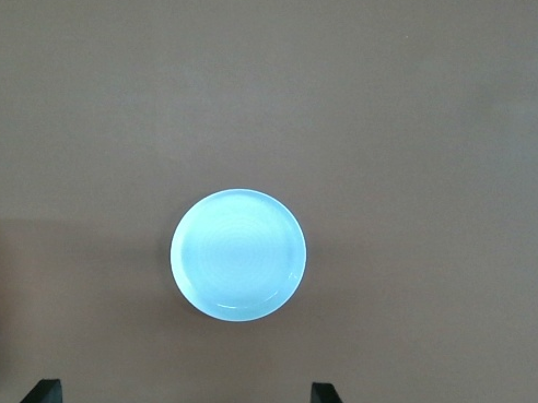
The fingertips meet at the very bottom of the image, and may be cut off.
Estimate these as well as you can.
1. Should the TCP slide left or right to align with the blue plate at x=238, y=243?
Right
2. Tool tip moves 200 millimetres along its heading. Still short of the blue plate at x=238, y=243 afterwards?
Yes
